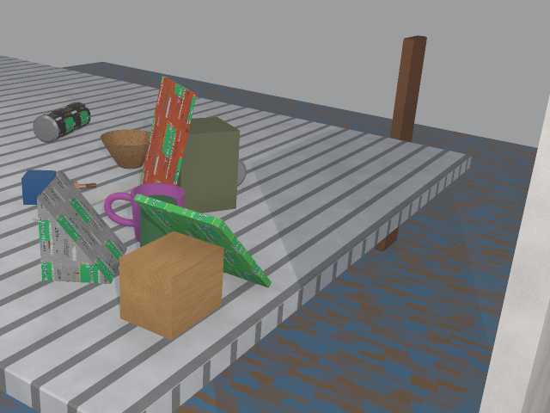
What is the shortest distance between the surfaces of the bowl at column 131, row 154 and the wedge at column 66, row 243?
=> roughly 285mm
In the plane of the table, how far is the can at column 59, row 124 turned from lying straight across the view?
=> roughly 77 deg
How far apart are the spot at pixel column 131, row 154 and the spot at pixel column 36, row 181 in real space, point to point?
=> roughly 197mm
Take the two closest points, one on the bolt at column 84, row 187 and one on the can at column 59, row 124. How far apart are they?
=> roughly 253mm
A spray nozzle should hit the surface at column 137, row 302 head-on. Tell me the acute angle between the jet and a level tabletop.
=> roughly 0 deg
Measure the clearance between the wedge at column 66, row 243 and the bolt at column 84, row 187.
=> roughly 179mm
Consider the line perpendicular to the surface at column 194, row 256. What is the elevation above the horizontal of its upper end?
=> roughly 90 deg
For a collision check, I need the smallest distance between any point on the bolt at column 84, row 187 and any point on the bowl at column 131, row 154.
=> roughly 94mm
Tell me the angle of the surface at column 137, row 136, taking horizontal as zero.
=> roughly 61 deg
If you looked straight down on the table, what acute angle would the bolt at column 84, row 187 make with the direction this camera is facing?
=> roughly 62 deg
